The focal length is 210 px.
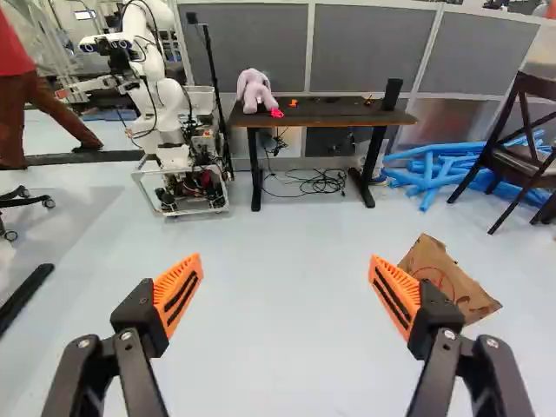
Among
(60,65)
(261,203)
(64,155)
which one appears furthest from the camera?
(60,65)

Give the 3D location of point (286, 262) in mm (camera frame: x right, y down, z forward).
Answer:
(-2, 268, 1209)

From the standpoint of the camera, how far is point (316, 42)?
4.650 feet

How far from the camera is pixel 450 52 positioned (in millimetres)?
1476

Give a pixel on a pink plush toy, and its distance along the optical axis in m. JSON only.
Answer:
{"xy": [254, 89], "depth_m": 1.176}

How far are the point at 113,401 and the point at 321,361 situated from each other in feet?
2.585

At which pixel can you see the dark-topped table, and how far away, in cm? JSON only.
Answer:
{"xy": [339, 110], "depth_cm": 130.7}

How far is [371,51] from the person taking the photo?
1454mm

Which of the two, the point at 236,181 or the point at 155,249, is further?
the point at 236,181

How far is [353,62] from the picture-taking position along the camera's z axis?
4.902ft

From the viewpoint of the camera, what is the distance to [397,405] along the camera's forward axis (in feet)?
2.428

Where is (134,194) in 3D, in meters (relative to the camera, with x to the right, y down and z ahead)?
(-1.250, -0.188, 1.682)

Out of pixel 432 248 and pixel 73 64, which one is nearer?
pixel 432 248

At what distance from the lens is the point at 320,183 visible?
1.846 metres

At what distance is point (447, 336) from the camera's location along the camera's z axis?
10.3 cm

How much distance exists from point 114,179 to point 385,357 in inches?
94.05

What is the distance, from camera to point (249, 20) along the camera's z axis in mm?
1340

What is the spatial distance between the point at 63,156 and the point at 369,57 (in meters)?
3.151

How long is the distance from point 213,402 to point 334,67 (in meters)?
2.037
